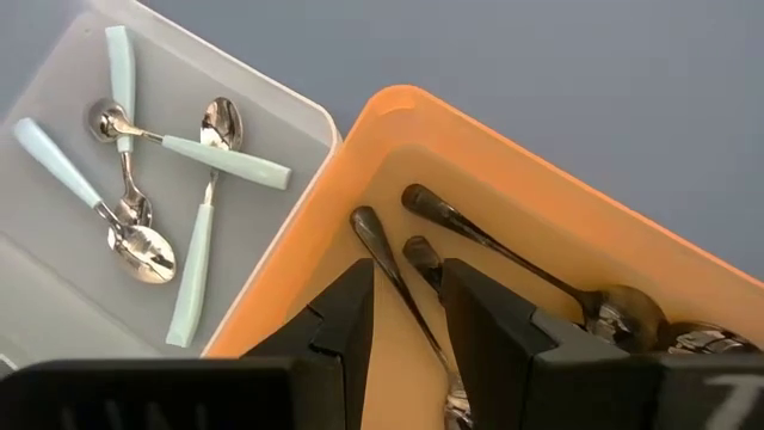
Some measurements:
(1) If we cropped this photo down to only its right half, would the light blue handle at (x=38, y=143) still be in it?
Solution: No.
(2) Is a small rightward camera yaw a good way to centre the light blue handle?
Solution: No.
